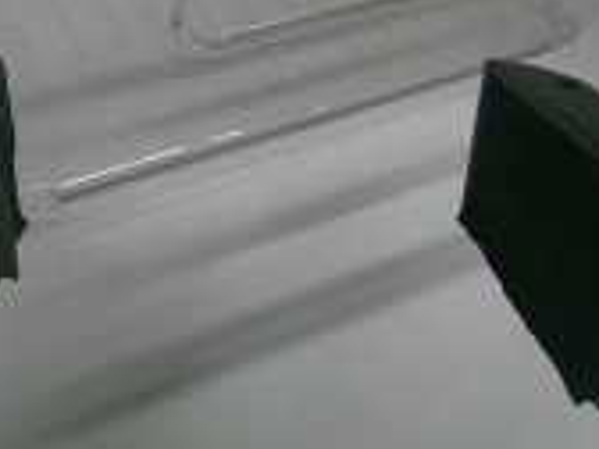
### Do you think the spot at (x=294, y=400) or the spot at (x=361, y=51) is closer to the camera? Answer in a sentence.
The spot at (x=294, y=400) is closer.

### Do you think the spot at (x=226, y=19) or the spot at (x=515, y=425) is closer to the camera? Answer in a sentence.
The spot at (x=515, y=425) is closer.

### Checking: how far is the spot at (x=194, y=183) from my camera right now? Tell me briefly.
About 157 mm.

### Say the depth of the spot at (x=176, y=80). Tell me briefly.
Approximately 167 mm.

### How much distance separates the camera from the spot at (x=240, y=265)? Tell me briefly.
Around 152 mm.

